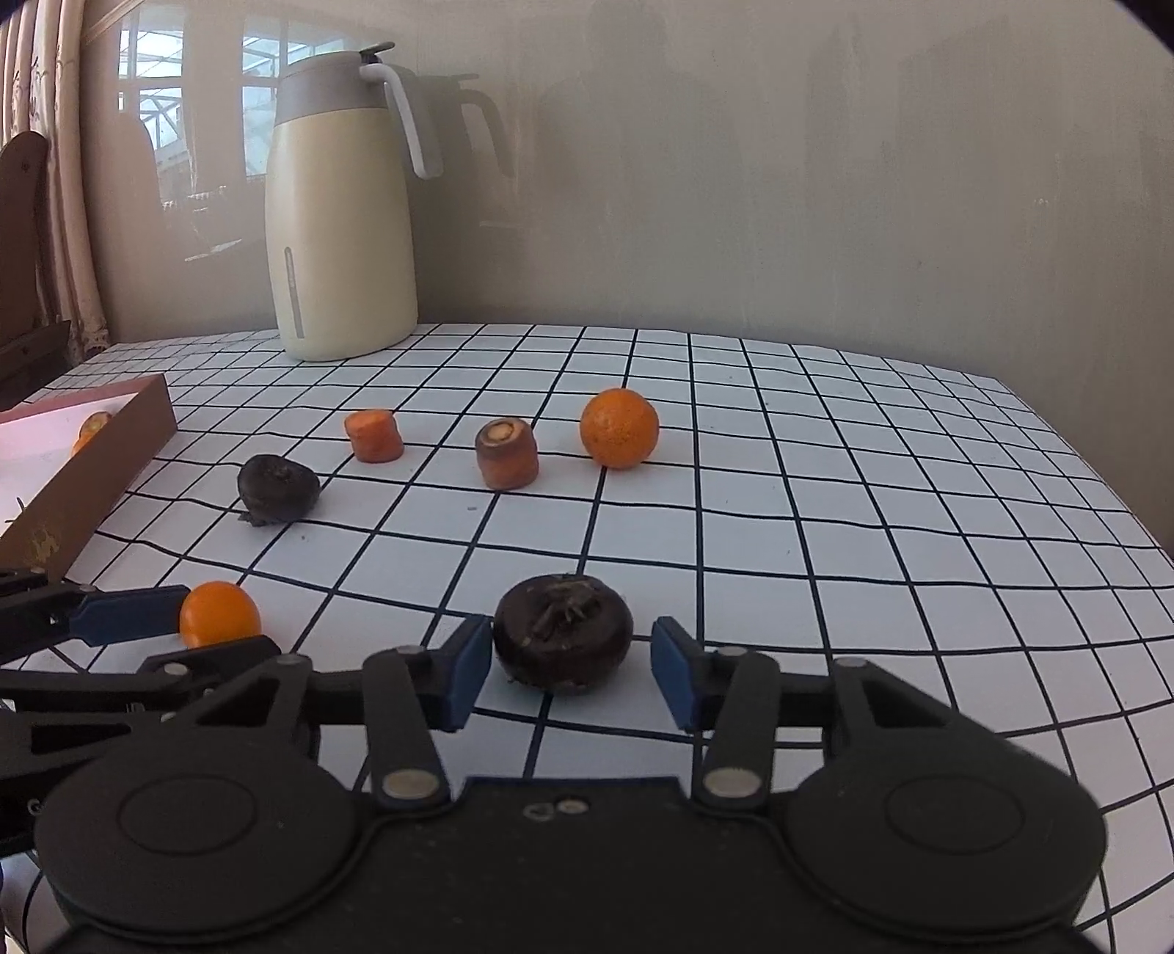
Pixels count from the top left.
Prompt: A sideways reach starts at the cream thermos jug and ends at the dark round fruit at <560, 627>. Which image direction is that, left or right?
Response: right

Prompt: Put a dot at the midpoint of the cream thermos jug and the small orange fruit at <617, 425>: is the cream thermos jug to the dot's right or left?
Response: left

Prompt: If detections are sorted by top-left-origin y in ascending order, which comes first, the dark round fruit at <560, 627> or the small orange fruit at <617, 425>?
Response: the small orange fruit

